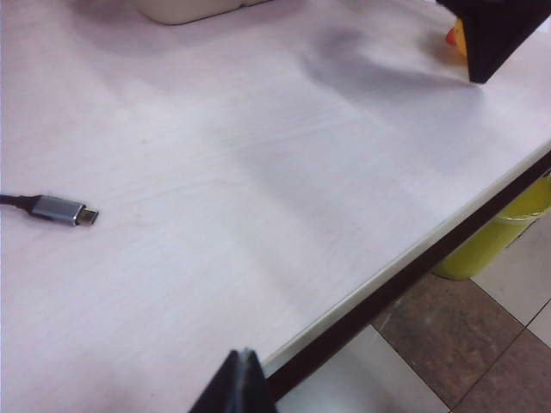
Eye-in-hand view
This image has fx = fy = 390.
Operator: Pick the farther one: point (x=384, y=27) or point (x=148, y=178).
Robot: Point (x=384, y=27)
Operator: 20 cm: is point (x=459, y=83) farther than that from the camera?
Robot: Yes
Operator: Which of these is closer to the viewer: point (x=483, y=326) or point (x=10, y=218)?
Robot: Point (x=10, y=218)
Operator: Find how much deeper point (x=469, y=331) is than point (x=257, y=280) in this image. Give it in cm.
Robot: ~74.9 cm
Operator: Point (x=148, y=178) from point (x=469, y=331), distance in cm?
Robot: ~93.1 cm
